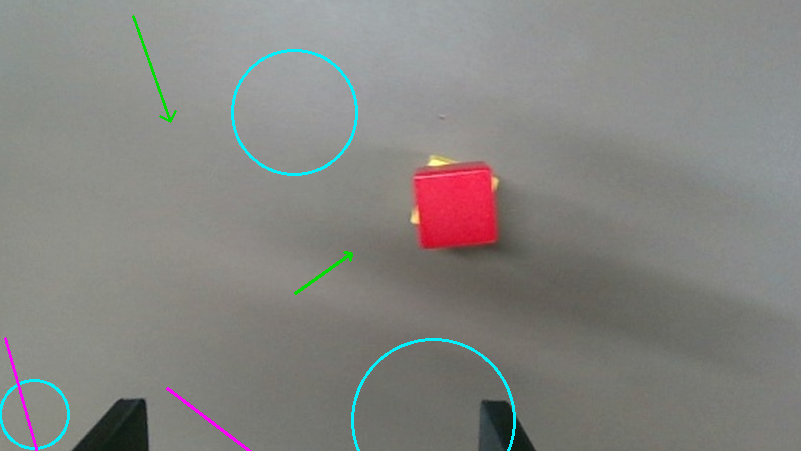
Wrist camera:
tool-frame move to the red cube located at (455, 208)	Right: 76 millimeters; up: 40 millimeters; forward: 196 millimeters.
